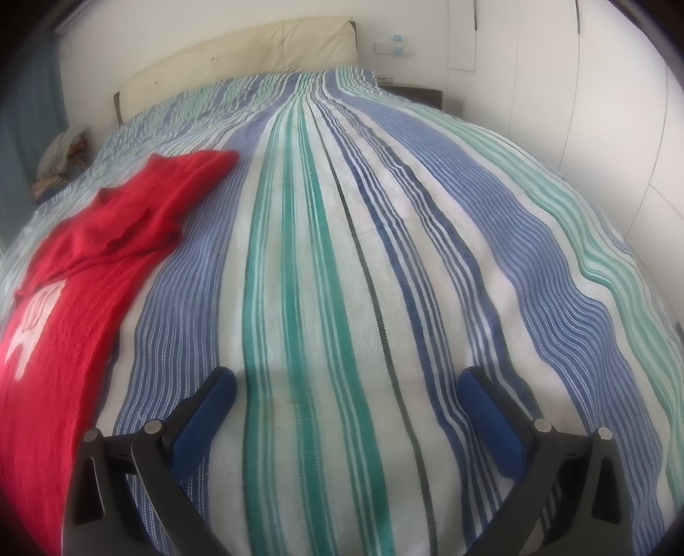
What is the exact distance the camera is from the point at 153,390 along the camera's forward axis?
8.5cm

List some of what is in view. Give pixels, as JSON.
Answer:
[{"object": "beige headboard", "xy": [240, 56]}, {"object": "red garment", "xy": [73, 300]}]

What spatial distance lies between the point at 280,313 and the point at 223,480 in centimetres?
7.2

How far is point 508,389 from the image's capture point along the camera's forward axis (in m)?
0.08

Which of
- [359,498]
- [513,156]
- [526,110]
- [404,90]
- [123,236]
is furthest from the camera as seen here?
[404,90]

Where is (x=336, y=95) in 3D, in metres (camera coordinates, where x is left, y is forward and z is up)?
(0.024, 0.617, 0.589)

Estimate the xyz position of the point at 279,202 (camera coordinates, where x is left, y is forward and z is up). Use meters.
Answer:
(0.045, 0.172, 0.063)

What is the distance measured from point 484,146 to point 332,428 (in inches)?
10.77

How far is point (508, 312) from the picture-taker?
10.1 centimetres

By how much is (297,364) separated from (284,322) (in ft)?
0.07

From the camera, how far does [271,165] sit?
219mm

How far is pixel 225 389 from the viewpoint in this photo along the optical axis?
0.08 m

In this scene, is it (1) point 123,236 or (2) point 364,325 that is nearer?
(2) point 364,325

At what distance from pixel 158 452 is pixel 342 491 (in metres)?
0.06

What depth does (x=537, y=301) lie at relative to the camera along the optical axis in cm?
10.2

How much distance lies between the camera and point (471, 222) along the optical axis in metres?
0.14

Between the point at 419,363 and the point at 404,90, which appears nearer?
the point at 419,363

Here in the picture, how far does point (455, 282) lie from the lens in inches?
4.47
